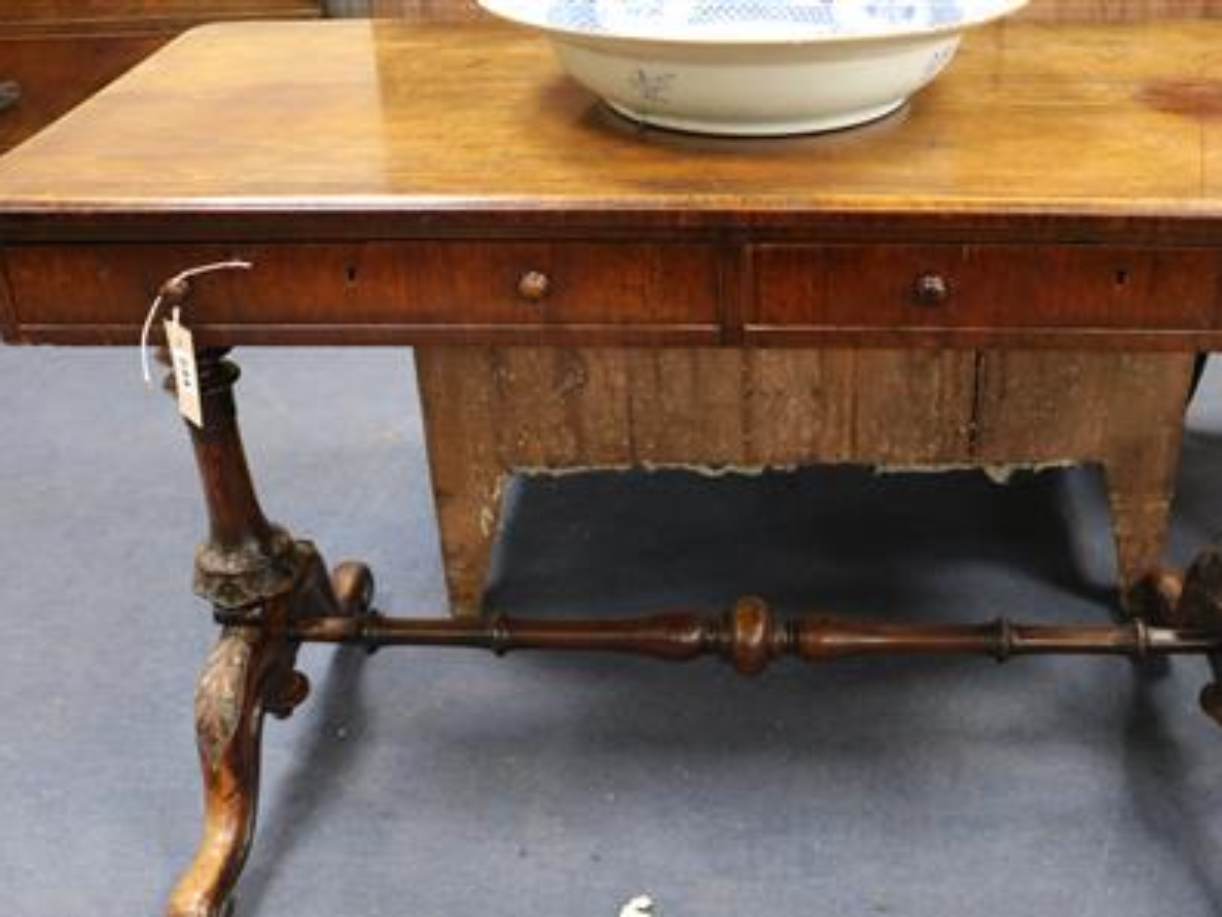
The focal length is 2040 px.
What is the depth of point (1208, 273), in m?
1.409
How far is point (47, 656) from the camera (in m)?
2.095
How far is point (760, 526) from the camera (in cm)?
233.1
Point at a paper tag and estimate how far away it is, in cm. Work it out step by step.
Position in the image: (183, 368)
Opposite edges: (171, 313), (195, 427)
Size in pixels = √((195 − 171)² + (427 − 313)²) = 116 px
True size ≈ 8.6 cm
Depth = focal length × true size / size in pixels = 2040 × 8.6 / 116 = 151.2 cm
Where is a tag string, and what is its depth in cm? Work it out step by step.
Position in the image: (165, 294)
Opposite edges: (140, 375), (220, 260)
Size in pixels = √((220 − 140)² + (375 − 260)²) = 140 px
True size ≈ 9.8 cm
Depth = focal length × true size / size in pixels = 2040 × 9.8 / 140 = 142.8 cm
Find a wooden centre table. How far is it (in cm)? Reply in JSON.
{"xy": [763, 257], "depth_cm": 141.6}
